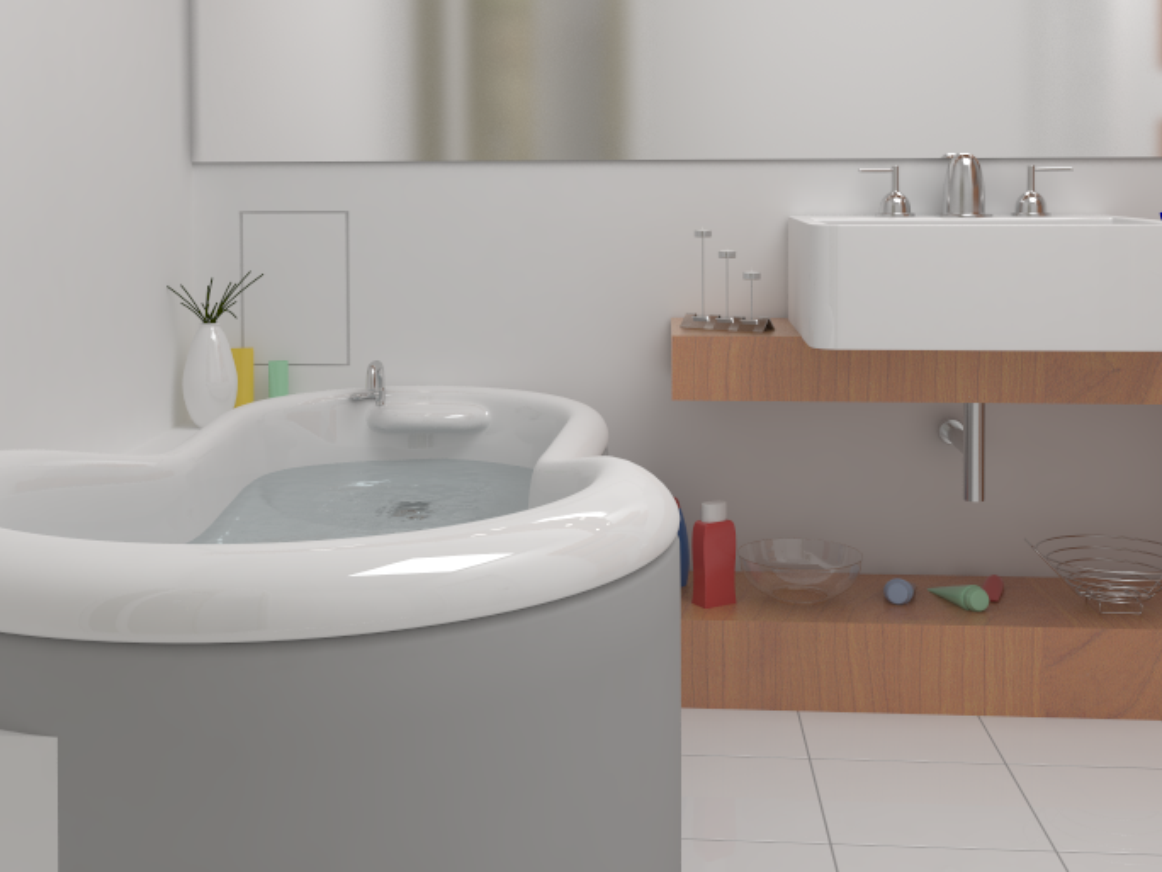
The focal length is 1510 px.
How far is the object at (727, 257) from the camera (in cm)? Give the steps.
Edge pixels: (709, 231), (709, 331)
Actual size ~ 19.7 cm
Apparent size = 331 - 231 = 100 px
Distance from the camera = focal length * actual size / apparent size = 1510 * 19.7 / 100 = 297.5 cm
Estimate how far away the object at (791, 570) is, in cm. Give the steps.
Edge pixels: (737, 565), (860, 565)
Actual size ~ 24.4 cm
Apparent size = 860 - 737 = 123 px
Distance from the camera = focal length * actual size / apparent size = 1510 * 24.4 / 123 = 299.5 cm
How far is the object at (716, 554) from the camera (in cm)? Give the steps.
Edge pixels: (714, 500), (714, 607)
Actual size ~ 20.9 cm
Apparent size = 607 - 500 = 107 px
Distance from the camera = focal length * actual size / apparent size = 1510 * 20.9 / 107 = 294.9 cm
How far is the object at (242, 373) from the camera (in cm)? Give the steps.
Edge pixels: (242, 347), (245, 404)
Actual size ~ 12.5 cm
Apparent size = sqrt((245 - 242)**2 + (404 - 347)**2) = 57 px
Distance from the camera = focal length * actual size / apparent size = 1510 * 12.5 / 57 = 331.1 cm
